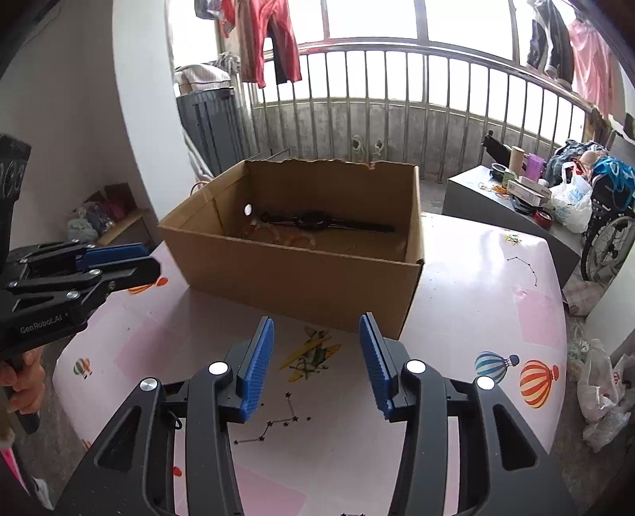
**How far away from the viewer does the watch located at <317, 219> sit?**
Roughly 40.8 centimetres

**Which lies at the greater depth: the box located at <294, 282> or the point at <151, 195>?**
The point at <151, 195>

**Can you tell how far the point at <134, 124> is from the camera?**
Roughly 66.5 centimetres

